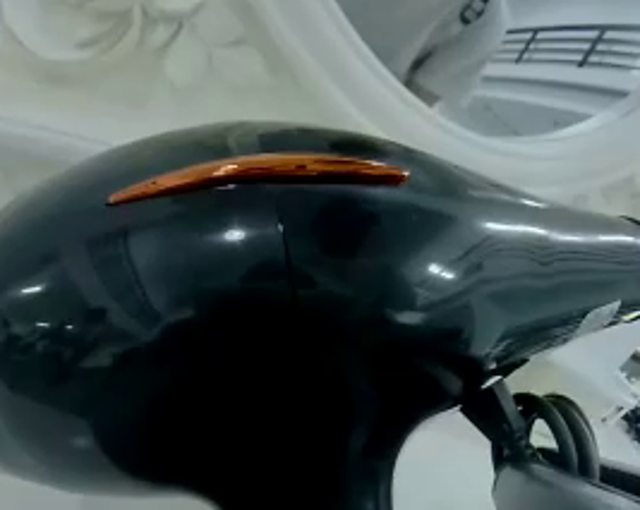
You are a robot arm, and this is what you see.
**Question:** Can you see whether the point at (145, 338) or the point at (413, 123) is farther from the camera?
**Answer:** the point at (413, 123)

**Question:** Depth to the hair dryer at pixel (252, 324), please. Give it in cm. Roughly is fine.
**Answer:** 7cm

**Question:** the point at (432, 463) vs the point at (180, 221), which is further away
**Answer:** the point at (432, 463)

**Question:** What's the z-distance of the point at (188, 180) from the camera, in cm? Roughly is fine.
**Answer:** 8cm

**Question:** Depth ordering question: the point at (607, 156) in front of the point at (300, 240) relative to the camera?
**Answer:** no

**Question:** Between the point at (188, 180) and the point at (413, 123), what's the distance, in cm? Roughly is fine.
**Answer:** 24cm

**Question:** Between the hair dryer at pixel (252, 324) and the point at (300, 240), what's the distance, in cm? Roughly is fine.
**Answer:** 2cm

